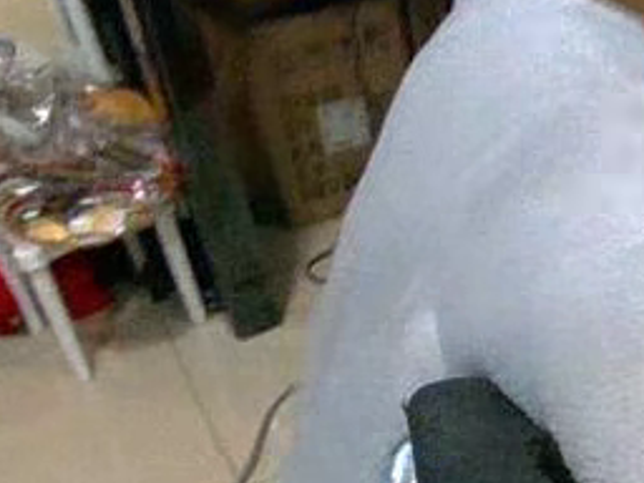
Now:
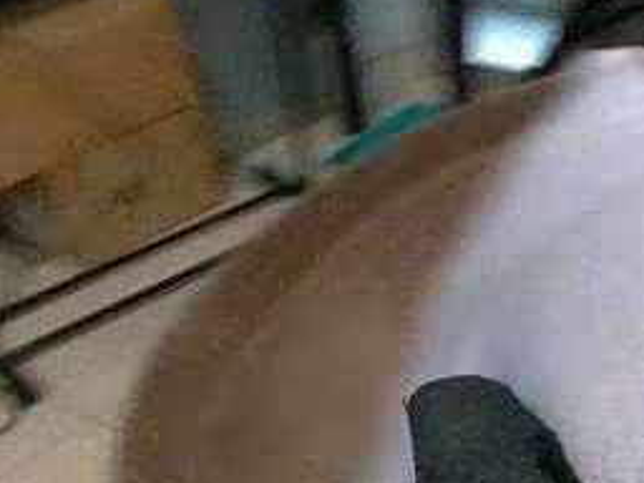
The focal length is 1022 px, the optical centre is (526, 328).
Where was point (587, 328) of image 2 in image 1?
moved
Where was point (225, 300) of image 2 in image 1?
out of view
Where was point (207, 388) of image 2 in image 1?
out of view
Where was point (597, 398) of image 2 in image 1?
moved
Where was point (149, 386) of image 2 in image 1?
out of view
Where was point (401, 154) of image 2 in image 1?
out of view
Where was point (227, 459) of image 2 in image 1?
out of view
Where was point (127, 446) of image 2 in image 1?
out of view
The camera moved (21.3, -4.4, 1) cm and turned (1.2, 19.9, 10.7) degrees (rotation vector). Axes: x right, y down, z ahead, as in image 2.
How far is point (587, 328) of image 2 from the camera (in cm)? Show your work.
In image 1: it moved, so can't triangulate
Depth ≈ 8.7 cm
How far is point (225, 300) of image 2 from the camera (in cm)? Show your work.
In image 1: out of view, so can't triangulate
Depth ≈ 58.9 cm
